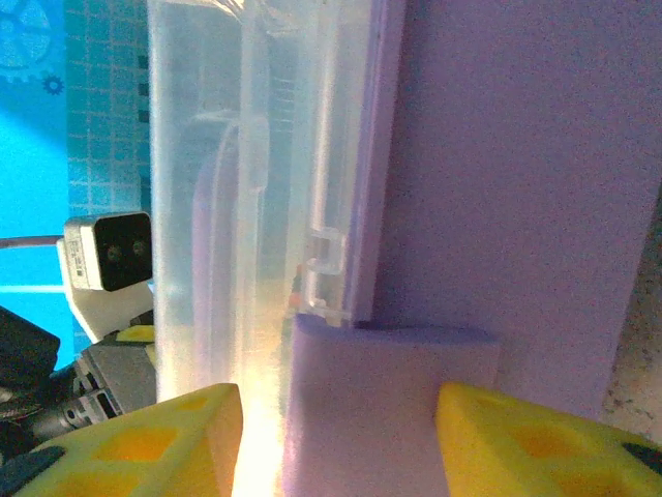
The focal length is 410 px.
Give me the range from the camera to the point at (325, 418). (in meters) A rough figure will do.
0.09 meters
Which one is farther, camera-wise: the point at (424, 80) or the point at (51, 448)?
the point at (424, 80)
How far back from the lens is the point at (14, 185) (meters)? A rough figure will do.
0.64 meters
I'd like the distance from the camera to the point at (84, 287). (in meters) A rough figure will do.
0.22 meters
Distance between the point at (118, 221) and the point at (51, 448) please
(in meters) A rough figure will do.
0.18 meters
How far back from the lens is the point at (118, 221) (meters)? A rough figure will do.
0.22 meters
